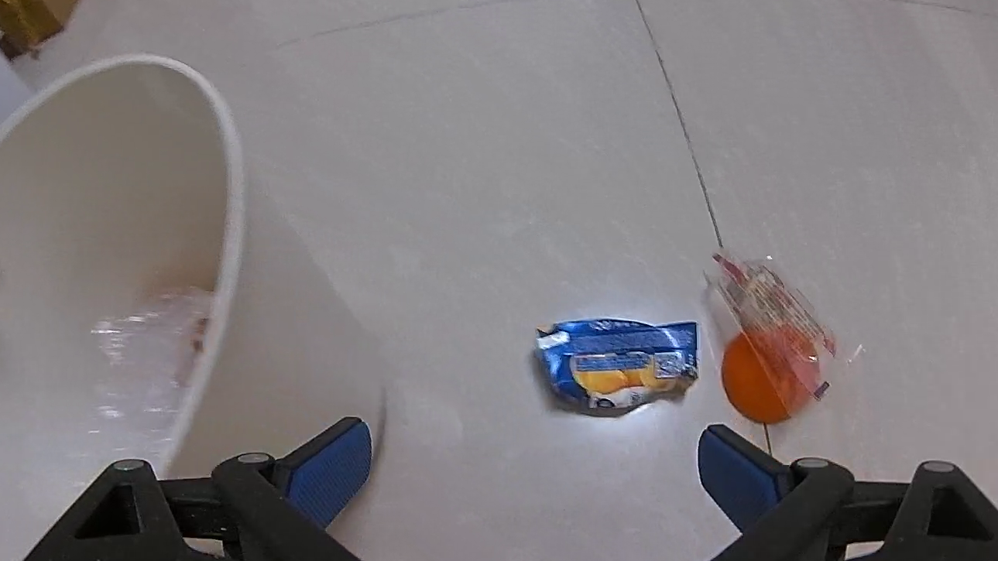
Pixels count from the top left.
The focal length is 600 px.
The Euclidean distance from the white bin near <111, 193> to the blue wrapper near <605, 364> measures 33 centimetres.
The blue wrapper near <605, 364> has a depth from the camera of 38 centimetres.
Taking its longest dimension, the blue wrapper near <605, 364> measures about 10 centimetres.
